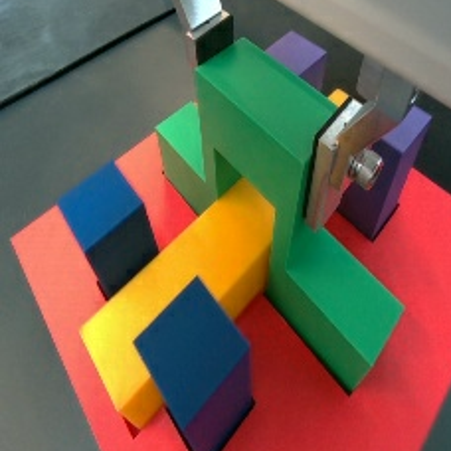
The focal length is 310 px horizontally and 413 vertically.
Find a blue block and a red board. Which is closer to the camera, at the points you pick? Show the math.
Blue block: pixel (198, 359), depth ≈ 10.7 cm
Red board: pixel (444, 262), depth ≈ 18.5 cm
Depths: 10.7 < 18.5
Closer to the camera: blue block
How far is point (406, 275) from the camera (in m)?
0.18
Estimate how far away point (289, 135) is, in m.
0.11
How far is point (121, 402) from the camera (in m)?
0.13
